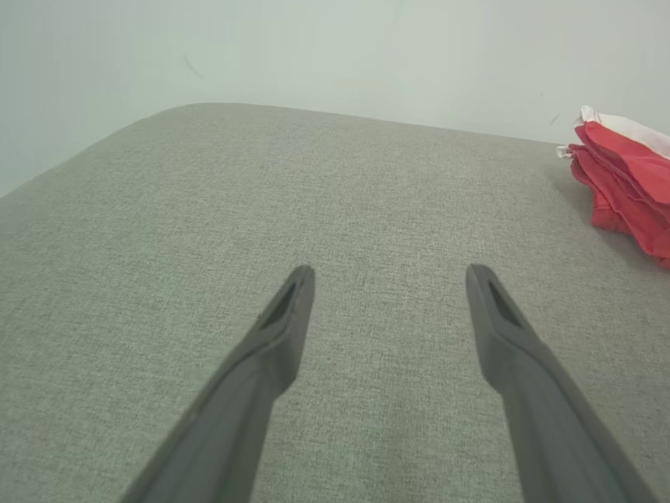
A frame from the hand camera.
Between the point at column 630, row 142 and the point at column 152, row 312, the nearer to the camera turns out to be the point at column 152, row 312.
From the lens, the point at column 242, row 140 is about 40.4 centimetres away.
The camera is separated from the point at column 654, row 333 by 20.1 centimetres.
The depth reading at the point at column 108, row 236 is 27.9 centimetres.
